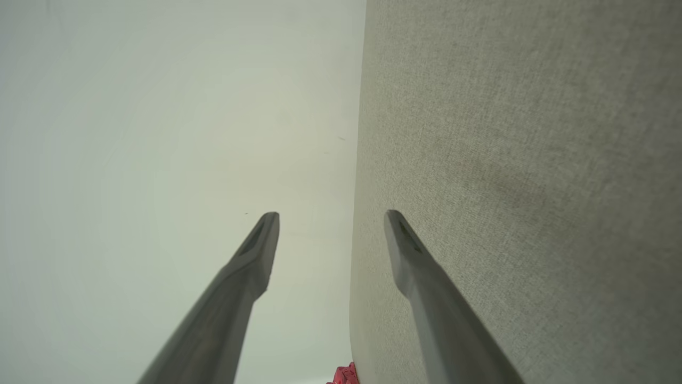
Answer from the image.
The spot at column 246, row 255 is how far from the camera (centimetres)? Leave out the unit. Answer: 8.8
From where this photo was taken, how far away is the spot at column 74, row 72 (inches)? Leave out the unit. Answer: 18.0
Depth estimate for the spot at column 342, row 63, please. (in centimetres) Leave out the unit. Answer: 51.3
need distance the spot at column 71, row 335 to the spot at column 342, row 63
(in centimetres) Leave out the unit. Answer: 118.6
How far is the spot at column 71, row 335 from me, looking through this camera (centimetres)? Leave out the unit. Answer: 80.2
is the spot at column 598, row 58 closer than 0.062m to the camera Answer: No
